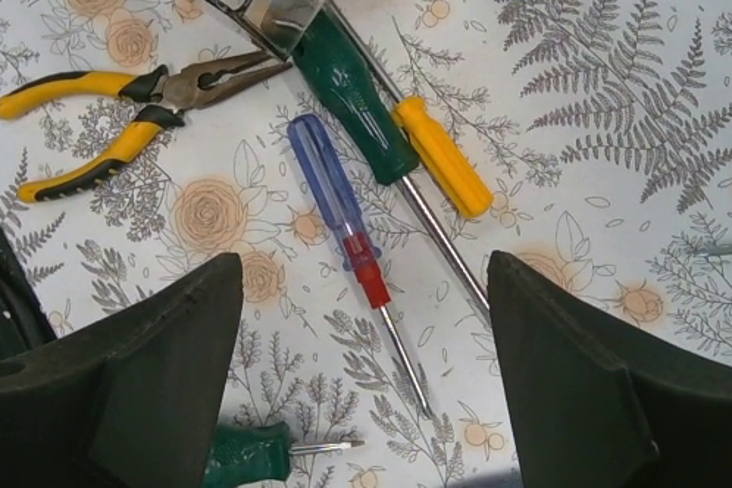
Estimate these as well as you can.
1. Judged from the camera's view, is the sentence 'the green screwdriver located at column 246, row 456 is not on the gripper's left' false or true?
false
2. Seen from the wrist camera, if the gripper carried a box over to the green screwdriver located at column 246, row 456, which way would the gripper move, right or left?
left
